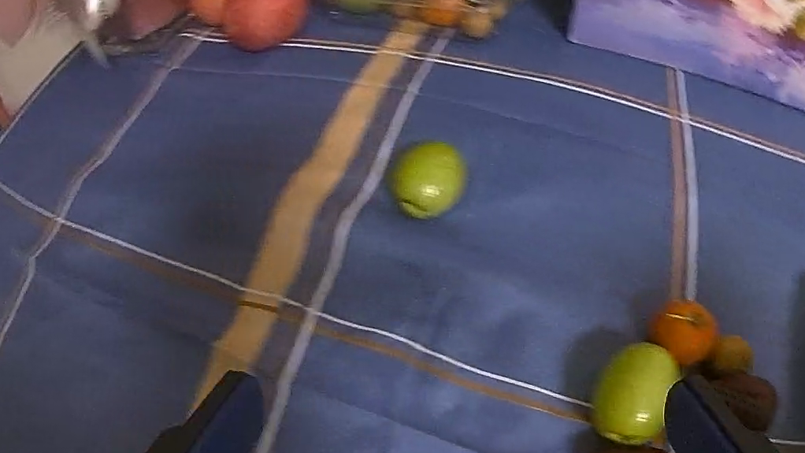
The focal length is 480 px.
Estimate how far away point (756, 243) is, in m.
0.271
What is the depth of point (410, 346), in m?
0.238
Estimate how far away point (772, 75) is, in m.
0.341
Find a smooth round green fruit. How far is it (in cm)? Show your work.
Position in the image: (428, 178)
Edges: (393, 196), (463, 161)
Size in the image = √((463 − 393)² + (196 − 161)²) = 78 px
Real size ≈ 4.4 cm
Distance from the camera = focal length × real size / size in the image = 480 × 4.4 / 78 = 27.1 cm
